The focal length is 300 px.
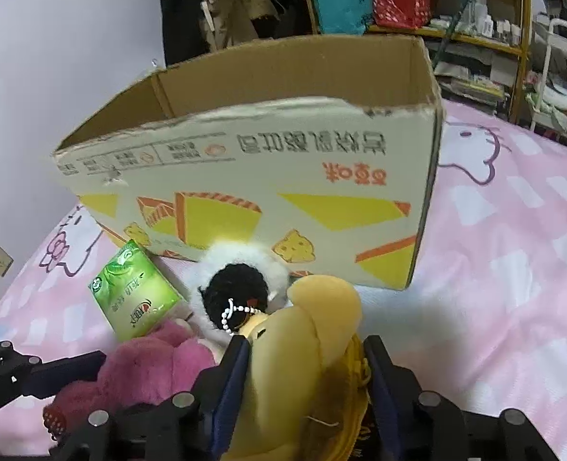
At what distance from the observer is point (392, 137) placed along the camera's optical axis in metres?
0.094

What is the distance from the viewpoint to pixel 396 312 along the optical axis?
16.0 centimetres

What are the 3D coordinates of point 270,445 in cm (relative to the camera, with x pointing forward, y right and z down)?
(8.4, -0.6, 7.4)

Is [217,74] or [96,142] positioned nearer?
[96,142]

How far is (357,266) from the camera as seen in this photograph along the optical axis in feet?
0.510

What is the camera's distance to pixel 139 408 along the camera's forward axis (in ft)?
0.357

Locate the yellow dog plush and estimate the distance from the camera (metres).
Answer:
(307, 380), 0.097 metres

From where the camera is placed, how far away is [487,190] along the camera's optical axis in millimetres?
202

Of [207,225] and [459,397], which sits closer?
[459,397]

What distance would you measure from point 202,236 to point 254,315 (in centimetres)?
6.5

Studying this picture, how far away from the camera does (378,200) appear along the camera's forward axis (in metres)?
0.118

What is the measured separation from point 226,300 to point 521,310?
178 mm

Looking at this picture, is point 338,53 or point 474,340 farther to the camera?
point 338,53

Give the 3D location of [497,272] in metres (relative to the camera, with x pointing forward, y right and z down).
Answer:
(0.156, 0.139, 0.024)

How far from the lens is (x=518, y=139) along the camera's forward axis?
0.808 ft

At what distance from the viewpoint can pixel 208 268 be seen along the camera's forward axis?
0.545 ft

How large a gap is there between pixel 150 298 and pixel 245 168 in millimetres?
109

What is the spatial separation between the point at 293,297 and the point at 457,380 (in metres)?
0.102

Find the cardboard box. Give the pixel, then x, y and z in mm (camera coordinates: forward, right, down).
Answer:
(258,159), at (120, -10, -29)
